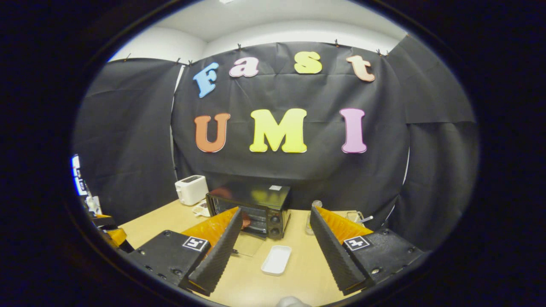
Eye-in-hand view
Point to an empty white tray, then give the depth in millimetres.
(277, 259), 354 millimeters

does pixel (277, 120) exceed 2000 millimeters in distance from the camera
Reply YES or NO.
NO

